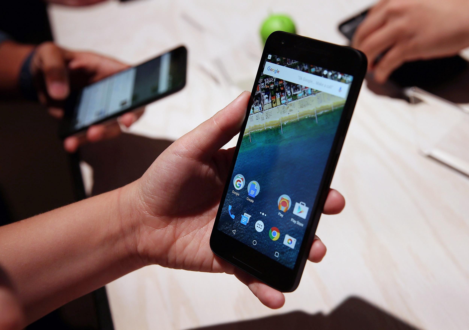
<question>The black smartphone at (287, 157) less wide than 4 cm? True or false?</question>
<answer>false</answer>
<question>Compare the real-world size of the blurred smartphone in background at (125, 92) and the black smartphone at (287, 157). Which is larger?</question>
<answer>the black smartphone</answer>
<question>dist the blurred smartphone in background at (125, 92) to the blue wristband at (27, 79)?</question>
<answer>14.3 cm</answer>
